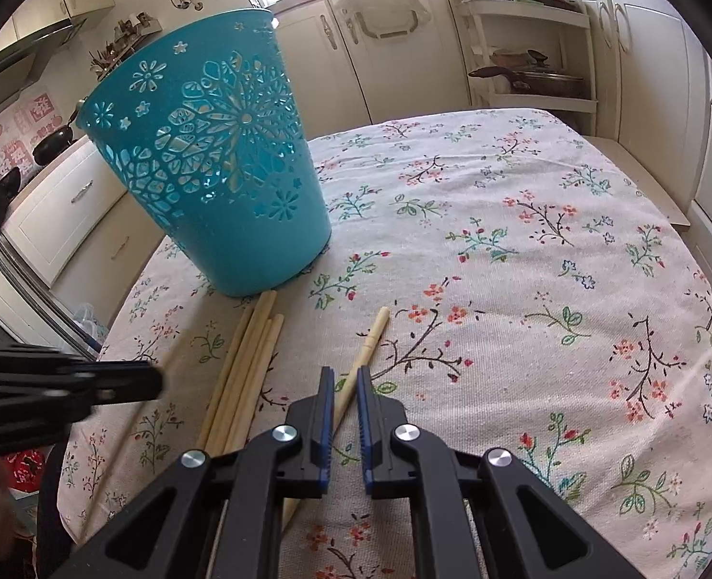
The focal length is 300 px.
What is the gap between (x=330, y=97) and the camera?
87.5 centimetres

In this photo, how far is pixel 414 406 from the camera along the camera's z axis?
0.376 feet

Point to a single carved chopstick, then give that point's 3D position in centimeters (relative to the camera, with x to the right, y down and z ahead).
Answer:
[373,338], at (0.9, 2.3, 13.9)

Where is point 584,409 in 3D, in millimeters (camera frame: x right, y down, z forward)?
(93, 47, 85)

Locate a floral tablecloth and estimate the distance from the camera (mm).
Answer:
(539, 271), 138 mm

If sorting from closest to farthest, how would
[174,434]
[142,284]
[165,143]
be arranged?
[165,143]
[174,434]
[142,284]

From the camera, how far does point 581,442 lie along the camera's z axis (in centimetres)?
7.8

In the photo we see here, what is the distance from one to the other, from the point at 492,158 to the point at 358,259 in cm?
15.8

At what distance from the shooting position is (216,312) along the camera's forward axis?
189 mm

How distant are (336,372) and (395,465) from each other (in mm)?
72

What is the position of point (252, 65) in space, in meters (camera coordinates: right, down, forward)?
(-0.049, -0.109, 0.105)

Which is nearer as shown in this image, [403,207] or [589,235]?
[589,235]

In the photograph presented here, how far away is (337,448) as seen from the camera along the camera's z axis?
109 mm

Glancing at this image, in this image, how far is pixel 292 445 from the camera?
7.0 cm

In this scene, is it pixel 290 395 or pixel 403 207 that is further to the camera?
pixel 403 207

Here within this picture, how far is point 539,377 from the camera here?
0.338 feet

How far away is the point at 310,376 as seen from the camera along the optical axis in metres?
0.14

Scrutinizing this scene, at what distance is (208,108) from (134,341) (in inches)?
7.87

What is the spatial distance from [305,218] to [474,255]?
0.335 ft
